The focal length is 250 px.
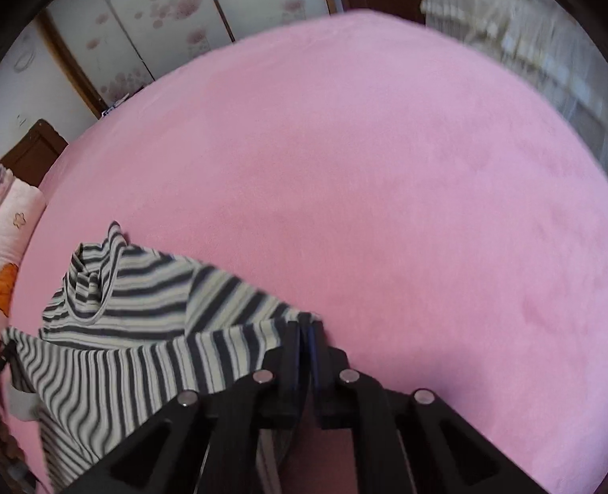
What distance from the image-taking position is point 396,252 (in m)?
0.129

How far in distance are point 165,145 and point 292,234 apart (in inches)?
11.01

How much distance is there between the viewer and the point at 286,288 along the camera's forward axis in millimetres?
135

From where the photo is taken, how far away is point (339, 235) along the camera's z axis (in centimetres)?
14.3

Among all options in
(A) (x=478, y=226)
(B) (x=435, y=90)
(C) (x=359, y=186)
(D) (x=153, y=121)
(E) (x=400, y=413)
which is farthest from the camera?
(D) (x=153, y=121)

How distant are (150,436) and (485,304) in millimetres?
153

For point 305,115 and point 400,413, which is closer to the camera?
point 400,413

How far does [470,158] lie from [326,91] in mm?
178

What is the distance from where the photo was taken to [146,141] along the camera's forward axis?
1.106 feet

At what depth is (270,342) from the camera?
0.383ft

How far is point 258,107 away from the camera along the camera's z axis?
26.2 centimetres

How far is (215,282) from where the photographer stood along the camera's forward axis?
0.452 ft

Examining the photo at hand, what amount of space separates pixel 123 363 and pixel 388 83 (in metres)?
0.374

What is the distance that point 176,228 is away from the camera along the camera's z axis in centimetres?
18.5

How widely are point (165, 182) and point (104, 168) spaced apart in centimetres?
31.9

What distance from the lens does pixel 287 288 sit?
0.441 feet

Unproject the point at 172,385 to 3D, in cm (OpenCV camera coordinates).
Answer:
(-7.8, 8.0, 11.2)

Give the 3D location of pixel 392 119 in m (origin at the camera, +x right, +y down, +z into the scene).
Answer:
(0.079, -0.116, 0.189)

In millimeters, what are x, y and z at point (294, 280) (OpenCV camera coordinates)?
(-5, 19, 136)

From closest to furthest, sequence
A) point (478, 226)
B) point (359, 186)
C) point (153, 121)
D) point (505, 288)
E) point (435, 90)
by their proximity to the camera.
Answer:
point (505, 288) < point (478, 226) < point (359, 186) < point (435, 90) < point (153, 121)

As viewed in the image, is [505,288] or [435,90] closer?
[505,288]

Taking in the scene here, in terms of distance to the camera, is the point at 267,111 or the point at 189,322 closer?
the point at 189,322

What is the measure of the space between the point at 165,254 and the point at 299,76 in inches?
11.74
